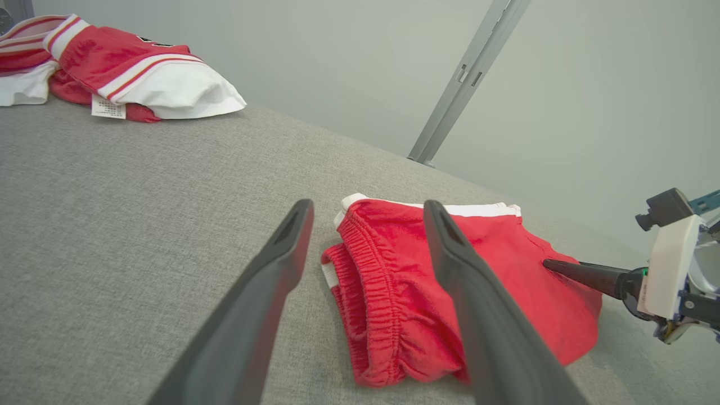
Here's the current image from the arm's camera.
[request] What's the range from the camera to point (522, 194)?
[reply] Around 78.3 centimetres.
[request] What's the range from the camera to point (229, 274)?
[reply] Around 17.6 centimetres.
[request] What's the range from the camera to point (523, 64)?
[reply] Around 58.8 centimetres.
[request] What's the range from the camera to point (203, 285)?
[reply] Around 16.6 centimetres.
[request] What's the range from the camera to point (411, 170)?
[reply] Around 38.7 centimetres.
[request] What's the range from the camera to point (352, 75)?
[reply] Around 58.2 centimetres.
